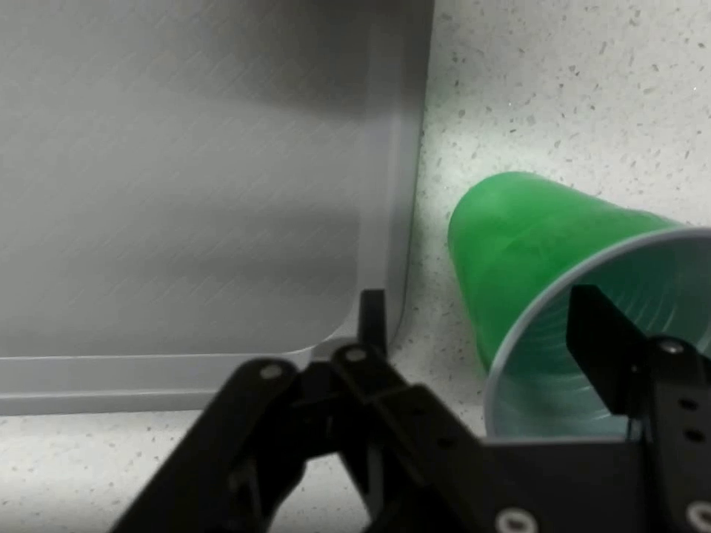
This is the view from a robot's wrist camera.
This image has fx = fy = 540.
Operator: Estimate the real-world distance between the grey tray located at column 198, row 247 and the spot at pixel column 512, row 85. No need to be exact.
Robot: about 15 centimetres
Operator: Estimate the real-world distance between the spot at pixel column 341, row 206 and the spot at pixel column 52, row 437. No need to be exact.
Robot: about 18 centimetres
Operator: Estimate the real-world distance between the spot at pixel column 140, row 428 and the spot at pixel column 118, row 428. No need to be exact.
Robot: about 1 centimetre
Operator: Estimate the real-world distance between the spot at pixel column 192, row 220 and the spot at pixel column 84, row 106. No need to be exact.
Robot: about 6 centimetres
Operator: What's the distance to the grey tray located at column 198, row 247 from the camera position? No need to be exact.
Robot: about 24 centimetres
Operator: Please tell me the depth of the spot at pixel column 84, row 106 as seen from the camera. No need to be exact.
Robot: about 21 centimetres
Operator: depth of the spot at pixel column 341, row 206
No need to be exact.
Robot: about 23 centimetres
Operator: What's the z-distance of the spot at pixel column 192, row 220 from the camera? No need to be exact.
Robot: about 23 centimetres
